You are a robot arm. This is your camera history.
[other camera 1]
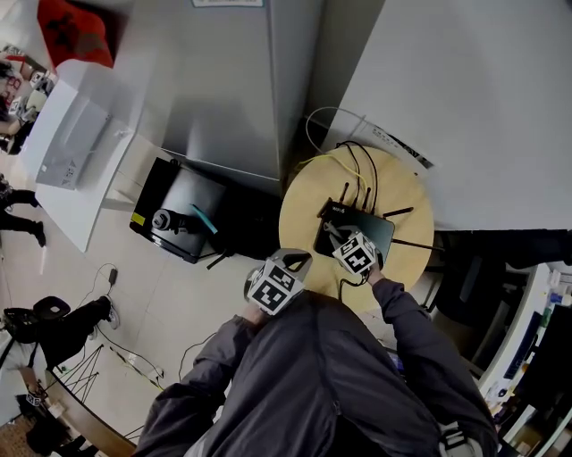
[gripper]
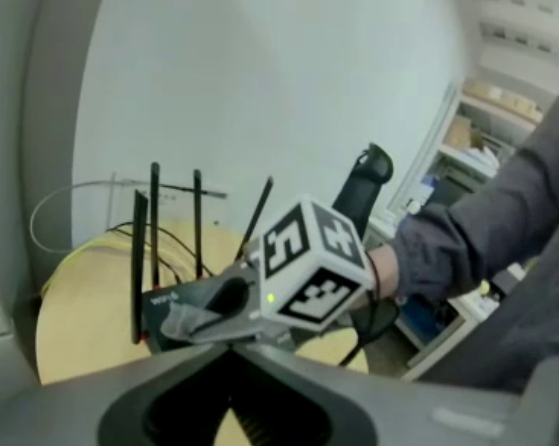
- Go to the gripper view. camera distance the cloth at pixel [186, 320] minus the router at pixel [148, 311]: -3.9 cm.
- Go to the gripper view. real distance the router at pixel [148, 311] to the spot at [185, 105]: 42.6 cm.
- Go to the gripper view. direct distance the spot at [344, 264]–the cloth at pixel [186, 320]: 16.5 cm.
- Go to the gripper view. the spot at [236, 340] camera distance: 20.8 cm.
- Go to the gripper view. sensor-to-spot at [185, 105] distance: 44.6 cm.
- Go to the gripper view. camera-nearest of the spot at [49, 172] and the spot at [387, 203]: The spot at [49, 172].
